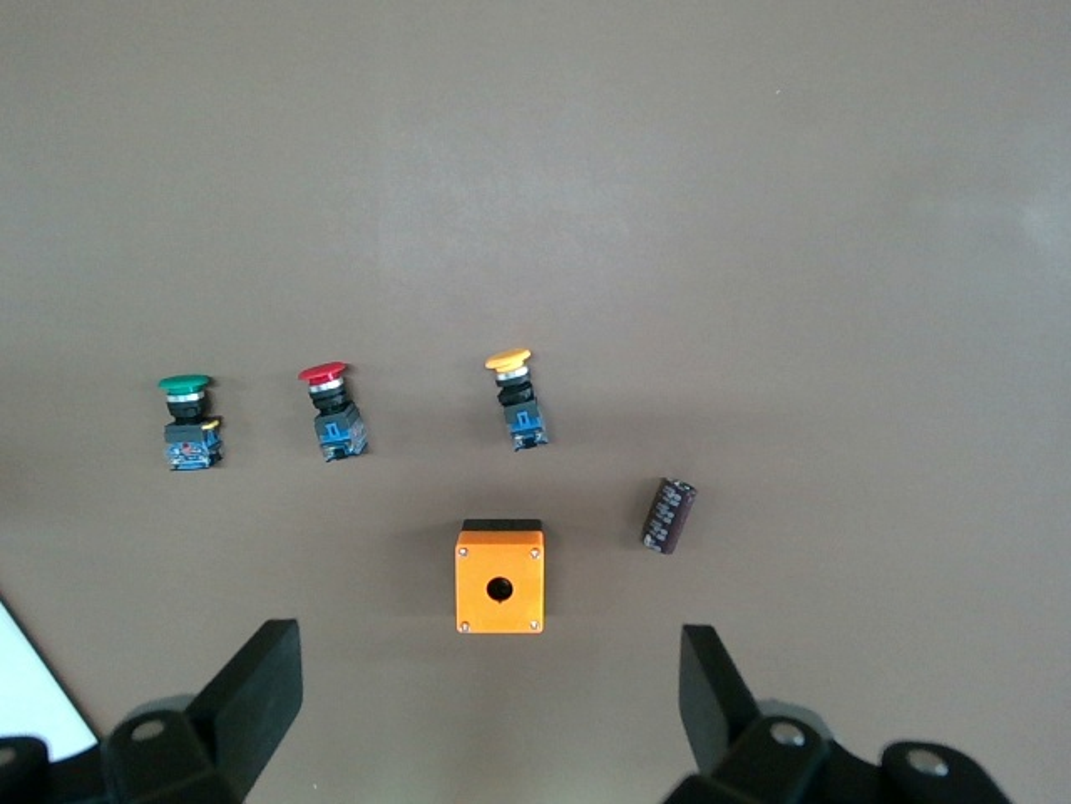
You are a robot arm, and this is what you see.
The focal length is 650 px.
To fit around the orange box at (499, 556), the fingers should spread 7 cm.
